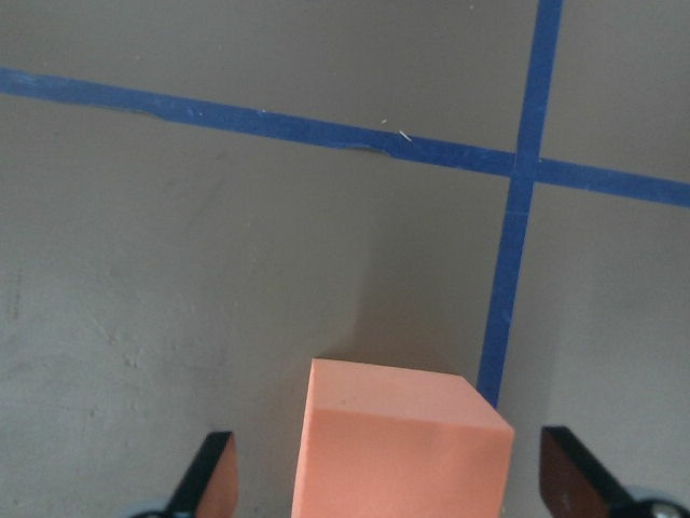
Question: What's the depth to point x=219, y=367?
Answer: Depth: 202 mm.

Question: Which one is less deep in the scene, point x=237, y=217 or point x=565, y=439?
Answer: Point x=565, y=439, it seems.

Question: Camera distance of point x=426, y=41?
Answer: Roughly 197 mm.

